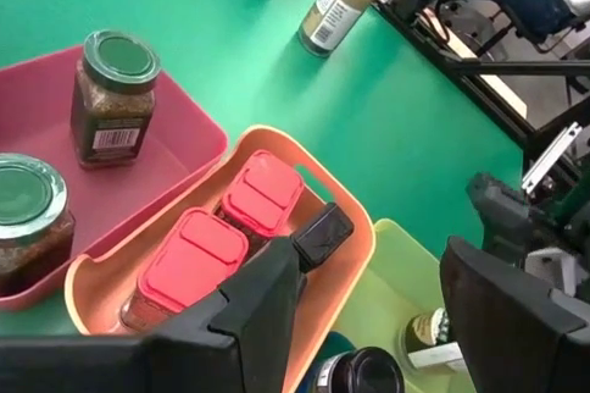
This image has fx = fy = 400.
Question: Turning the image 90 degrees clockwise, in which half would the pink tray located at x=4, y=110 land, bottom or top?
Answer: top

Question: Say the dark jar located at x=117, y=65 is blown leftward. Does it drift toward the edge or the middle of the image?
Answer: the edge

